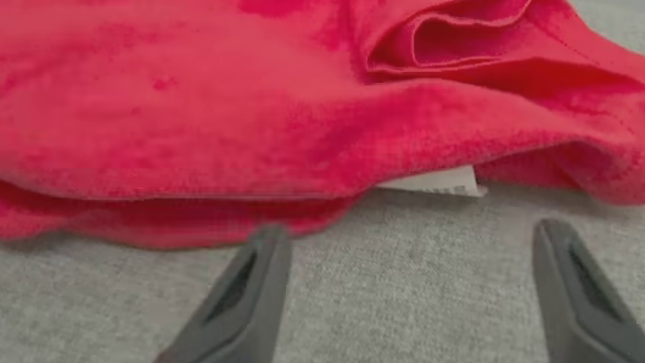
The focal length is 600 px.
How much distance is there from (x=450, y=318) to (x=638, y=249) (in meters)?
0.057

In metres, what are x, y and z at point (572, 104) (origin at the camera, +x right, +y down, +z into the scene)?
(0.068, -0.021, 0.156)

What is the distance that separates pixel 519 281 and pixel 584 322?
2.58 inches

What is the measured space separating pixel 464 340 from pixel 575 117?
0.064 metres

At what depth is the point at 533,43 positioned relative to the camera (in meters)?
0.190

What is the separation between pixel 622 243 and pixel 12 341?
144 millimetres

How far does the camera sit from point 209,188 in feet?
0.447

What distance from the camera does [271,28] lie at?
0.195m

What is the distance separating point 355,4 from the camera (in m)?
0.198

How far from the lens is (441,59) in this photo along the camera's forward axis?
0.575 ft

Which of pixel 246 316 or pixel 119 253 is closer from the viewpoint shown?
pixel 246 316

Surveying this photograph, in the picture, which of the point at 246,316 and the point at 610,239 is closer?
the point at 246,316

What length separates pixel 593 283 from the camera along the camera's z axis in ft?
0.276

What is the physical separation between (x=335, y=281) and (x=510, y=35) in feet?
0.335

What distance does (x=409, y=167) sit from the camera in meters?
0.136

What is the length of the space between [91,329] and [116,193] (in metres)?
0.029

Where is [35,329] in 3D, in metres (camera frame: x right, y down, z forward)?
(-0.060, 0.031, 0.136)

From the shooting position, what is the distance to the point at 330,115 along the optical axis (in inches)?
5.47

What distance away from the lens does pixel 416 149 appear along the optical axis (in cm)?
13.4

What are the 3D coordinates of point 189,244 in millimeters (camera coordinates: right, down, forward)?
(-31, 14, 146)
